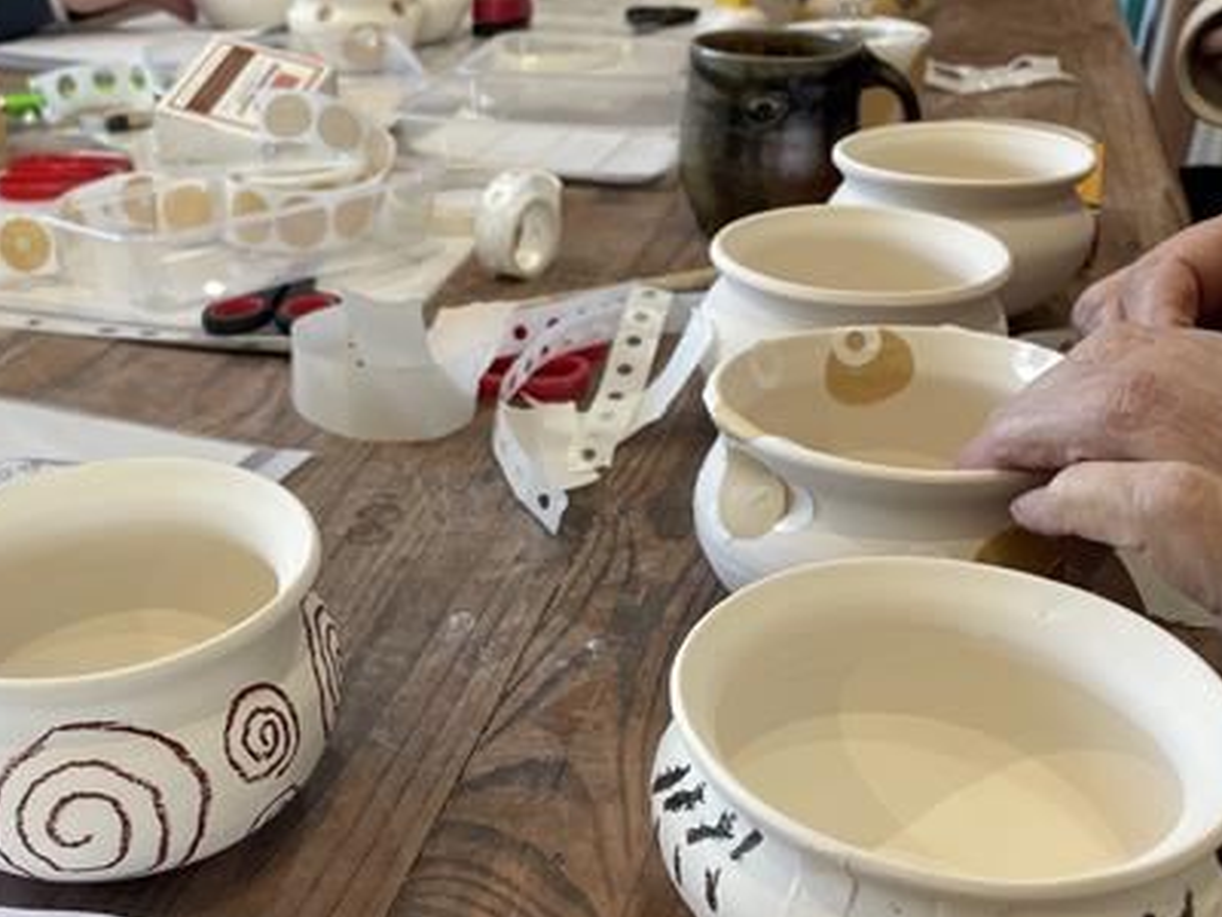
Please compute the straight-line distance between the unglazed pottery located at (x=951, y=802) and the bowl rim located at (x=936, y=875). No need to be exact. Use a full sentence.
Between the unglazed pottery located at (x=951, y=802) and the bowl rim located at (x=936, y=875), the distance is 98 mm.
Estimate the real-world distance between the brown glazed mug located at (x=774, y=117) and point (x=184, y=294). No need to be exact. Use a full sentence.
The brown glazed mug located at (x=774, y=117) and point (x=184, y=294) are 268 mm apart.
Which of these two is further from the camera: the roll of masking tape located at (x=520, y=224), point (x=380, y=817)? Use a full sentence.
For the roll of masking tape located at (x=520, y=224) versus point (x=380, y=817), the deeper object is the roll of masking tape located at (x=520, y=224).
Which is more close to camera, the bowl rim located at (x=936, y=875) or the unglazed pottery located at (x=951, y=802)? Use a full sentence.
Of the bowl rim located at (x=936, y=875) and the unglazed pottery located at (x=951, y=802), the one in front from the camera's view is the bowl rim.
Checking: how far is the brown glazed mug from my camera right now? No need to be exact. Use a full sentence.
The brown glazed mug lies at roughly 842 mm from the camera.
What distance separates point (x=297, y=203) from the roll of masking tape located at (x=520, y=224)? No need to be exact. Use a full sentence.
The vector from point (x=297, y=203) to the roll of masking tape located at (x=520, y=224) has a length of 99 mm.
Depth of point (x=297, y=203) from the viewer? No need to be exact. Use a full sentence.
The distance from the camera to point (x=297, y=203) is 889 mm.
